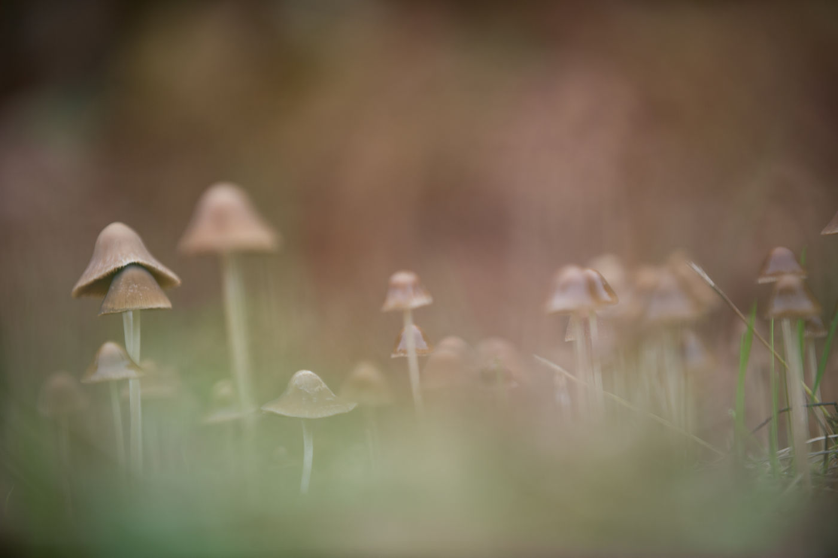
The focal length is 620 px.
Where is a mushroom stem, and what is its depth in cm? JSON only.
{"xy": [796, 404], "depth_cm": 17.4}
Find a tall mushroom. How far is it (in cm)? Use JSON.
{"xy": [127, 298], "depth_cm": 16.5}
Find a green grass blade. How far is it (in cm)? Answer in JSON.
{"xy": [741, 379], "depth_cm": 17.0}
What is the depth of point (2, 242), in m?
0.204
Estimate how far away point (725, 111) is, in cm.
24.2
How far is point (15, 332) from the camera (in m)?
0.192
